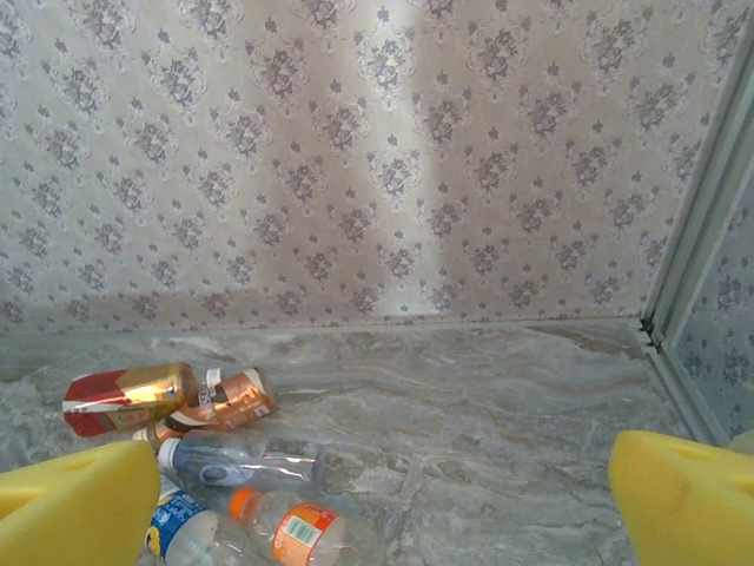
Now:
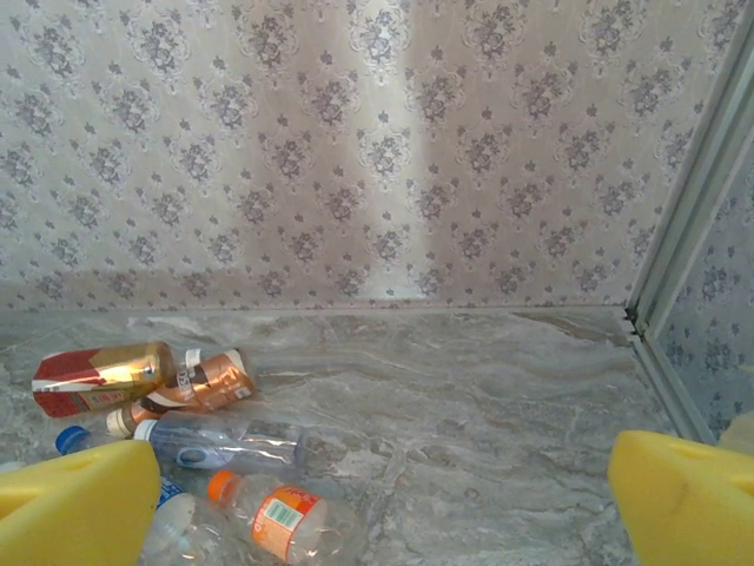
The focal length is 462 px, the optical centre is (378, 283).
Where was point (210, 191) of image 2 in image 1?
[227, 216]
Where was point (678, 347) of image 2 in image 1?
[695, 358]
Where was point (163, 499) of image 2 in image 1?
[185, 515]
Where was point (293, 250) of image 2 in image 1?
[309, 270]
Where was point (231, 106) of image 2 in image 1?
[246, 135]
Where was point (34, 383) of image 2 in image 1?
[64, 404]
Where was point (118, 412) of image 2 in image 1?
[143, 431]
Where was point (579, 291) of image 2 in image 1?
[592, 304]
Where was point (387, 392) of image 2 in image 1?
[402, 408]
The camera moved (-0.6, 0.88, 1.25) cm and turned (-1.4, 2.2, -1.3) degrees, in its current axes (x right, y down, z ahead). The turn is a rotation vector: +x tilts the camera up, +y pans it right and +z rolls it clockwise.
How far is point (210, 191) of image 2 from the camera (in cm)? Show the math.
Match in image 1: (227, 216)
Lens distortion: small
Without the rotation = (227, 216) rotated by (1.4, -2.2, 1.3) degrees = (208, 200)
Parallax in y = 200 - 191 = 9 px, too small to triangulate
Estimated depth ~ 58.7 cm
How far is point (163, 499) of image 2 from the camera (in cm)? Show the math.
Match in image 1: (185, 515)
Lens distortion: small
Without the rotation = (185, 515) rotated by (1.4, -2.2, 1.3) degrees = (161, 500)
Parallax in x = 161 - 163 = -2 px, too small to triangulate
Estimated depth ~ 41.6 cm
